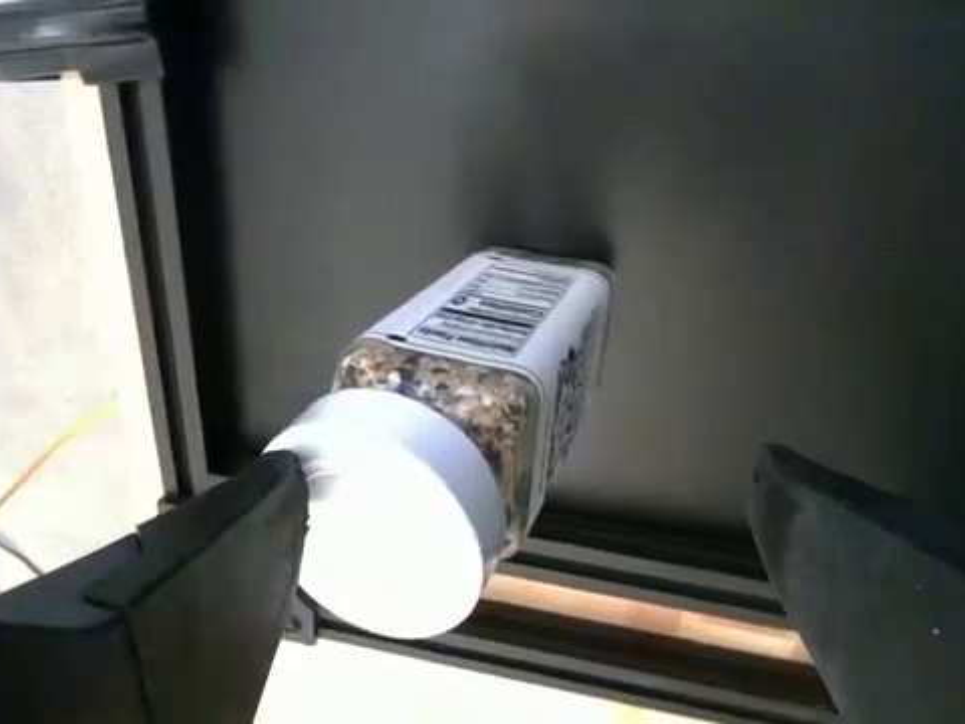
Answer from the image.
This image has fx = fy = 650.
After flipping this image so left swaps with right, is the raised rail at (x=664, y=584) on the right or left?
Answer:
left
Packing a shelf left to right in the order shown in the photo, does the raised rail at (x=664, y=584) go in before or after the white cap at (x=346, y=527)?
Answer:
after
